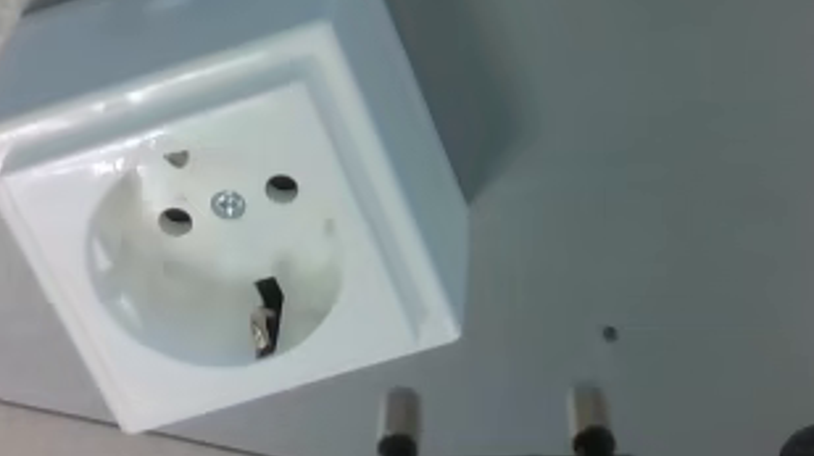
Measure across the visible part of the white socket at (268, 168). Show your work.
Actual size: about 7.0 cm
Endpoints: (24, 250), (428, 115)
Size in pixels = sqrt((428 - 24)^2 + (250 - 115)^2) = 426 px
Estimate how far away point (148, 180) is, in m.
0.257
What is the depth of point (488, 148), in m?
0.295
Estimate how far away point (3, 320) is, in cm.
31.2
